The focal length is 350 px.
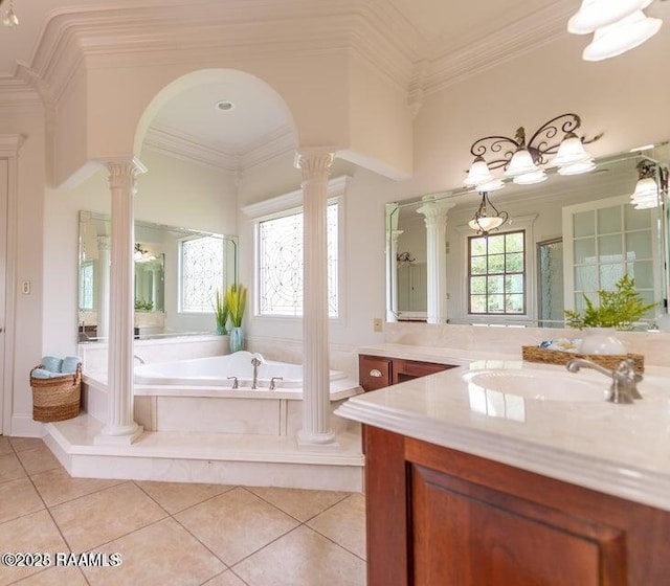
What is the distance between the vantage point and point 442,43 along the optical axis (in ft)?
7.80

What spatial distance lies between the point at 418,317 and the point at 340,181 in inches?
53.3

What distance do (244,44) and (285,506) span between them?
8.77 ft

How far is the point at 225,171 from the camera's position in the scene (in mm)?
3975

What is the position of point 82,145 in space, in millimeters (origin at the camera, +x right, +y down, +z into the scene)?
(-1640, -954, 2283)

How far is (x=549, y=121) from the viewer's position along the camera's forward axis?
211 centimetres

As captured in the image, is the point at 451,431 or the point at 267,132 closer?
the point at 451,431

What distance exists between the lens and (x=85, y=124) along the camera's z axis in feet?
7.23

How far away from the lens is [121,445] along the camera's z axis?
214cm

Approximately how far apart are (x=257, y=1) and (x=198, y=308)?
2792 mm

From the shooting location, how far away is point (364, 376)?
98.2 inches

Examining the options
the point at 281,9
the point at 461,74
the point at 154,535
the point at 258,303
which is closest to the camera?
the point at 154,535

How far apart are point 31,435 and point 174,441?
5.08 feet

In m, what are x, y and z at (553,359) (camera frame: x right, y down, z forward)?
(1.00, 0.30, 1.61)

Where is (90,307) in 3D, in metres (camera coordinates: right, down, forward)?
(-2.09, 0.12, 3.01)

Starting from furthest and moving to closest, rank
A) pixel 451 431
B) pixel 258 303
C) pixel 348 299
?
pixel 258 303 → pixel 348 299 → pixel 451 431

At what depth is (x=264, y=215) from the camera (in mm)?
3795

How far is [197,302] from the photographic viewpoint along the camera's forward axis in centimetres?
384

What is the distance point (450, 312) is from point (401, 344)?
449 millimetres

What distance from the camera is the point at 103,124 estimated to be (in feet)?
7.12

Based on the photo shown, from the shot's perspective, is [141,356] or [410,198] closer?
[410,198]

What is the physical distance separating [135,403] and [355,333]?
1.69 m
